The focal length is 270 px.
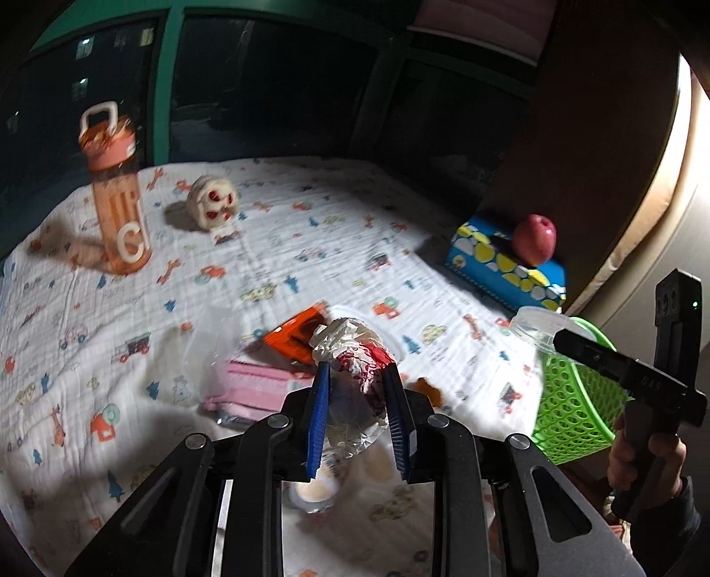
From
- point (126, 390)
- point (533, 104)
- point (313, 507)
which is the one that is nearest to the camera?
point (313, 507)

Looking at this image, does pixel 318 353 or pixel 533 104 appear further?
pixel 533 104

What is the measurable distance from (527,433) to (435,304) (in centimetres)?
23.2

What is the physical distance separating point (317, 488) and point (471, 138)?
792 millimetres

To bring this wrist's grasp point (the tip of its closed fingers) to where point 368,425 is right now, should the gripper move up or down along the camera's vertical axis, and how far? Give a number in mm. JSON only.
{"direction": "down", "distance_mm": 21}

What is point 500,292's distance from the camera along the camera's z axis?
432 millimetres

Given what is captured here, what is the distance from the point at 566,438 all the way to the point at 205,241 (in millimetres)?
651

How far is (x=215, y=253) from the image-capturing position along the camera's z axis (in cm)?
36.3

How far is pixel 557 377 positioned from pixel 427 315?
0.241 m

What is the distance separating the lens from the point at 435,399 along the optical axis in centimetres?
27.7

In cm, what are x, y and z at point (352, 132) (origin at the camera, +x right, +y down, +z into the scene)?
(-0.5, -53.6, 74.7)

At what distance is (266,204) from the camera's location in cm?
49.0

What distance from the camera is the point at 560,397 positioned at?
31.2cm

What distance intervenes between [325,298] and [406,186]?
0.554m

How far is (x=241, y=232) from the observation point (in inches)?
16.18

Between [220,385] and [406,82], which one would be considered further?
[406,82]

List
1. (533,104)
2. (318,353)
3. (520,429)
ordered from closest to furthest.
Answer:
(318,353)
(520,429)
(533,104)

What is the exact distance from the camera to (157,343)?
0.243 meters

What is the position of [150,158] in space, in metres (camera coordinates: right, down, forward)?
(-0.408, -0.287, 0.376)

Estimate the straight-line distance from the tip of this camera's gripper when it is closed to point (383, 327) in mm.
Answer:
217

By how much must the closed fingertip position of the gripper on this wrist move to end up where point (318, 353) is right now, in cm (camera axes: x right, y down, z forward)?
(-1.6, -1.1, -0.4)

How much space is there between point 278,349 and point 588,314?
1.046 metres

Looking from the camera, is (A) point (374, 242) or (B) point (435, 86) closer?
(A) point (374, 242)

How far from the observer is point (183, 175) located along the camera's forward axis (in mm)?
444

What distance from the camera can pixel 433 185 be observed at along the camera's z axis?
0.728 metres

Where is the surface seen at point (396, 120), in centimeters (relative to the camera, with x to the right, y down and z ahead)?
(13.3, -57.2, 71.6)

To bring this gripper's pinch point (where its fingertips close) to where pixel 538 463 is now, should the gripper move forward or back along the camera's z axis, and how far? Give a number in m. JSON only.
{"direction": "back", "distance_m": 0.081}
